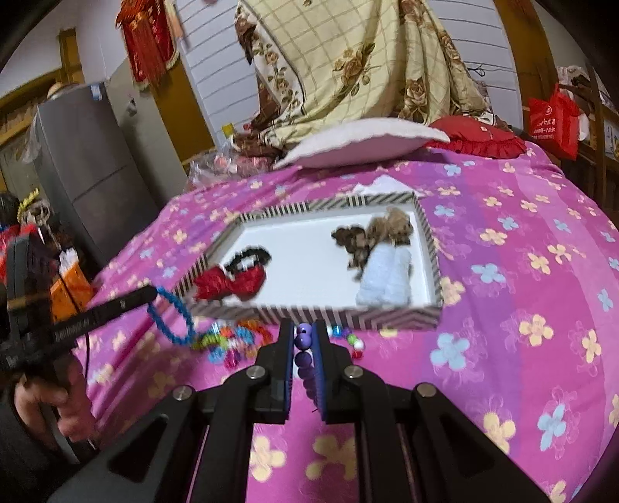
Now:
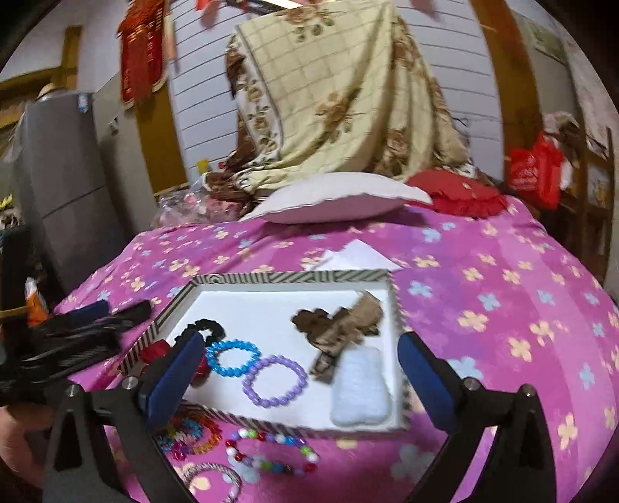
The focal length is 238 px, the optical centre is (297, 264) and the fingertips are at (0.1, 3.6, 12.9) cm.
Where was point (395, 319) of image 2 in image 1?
[423, 228]
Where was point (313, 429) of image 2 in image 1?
[358, 310]
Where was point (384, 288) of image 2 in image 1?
[411, 207]
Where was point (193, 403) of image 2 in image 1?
[248, 307]
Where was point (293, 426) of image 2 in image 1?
[339, 309]
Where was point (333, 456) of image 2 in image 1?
[377, 344]
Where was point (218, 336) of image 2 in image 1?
[264, 258]
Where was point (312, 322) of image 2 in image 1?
[349, 236]
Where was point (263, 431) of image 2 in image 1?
[313, 324]
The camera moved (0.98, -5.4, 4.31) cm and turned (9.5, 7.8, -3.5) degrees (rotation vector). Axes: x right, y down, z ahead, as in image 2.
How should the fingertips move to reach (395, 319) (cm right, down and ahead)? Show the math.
In image 1: (423, 228)
Lens distortion: too large to triangulate
Depth by eye: about 26.0 cm
Right of the camera: about 11.6 cm
Down from the camera: about 6.5 cm
From the fingertips = (right, down, depth) - fingertips = (11.6, 6.5, 26.0) - (0.1, 3.6, 12.9) = (11.5, 2.9, 13.1) cm
Between the fingers? no
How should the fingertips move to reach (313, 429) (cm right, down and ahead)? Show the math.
In image 1: (358, 310)
Lens distortion: too large to triangulate
Depth by eye: about 15.2 cm
Right of the camera: about 1.2 cm
Down from the camera: about 12.8 cm
From the fingertips = (right, down, depth) - fingertips = (1.2, 12.8, 15.2) - (0.1, 3.6, 12.9) = (1.1, 9.2, 2.3) cm
Between the fingers? no
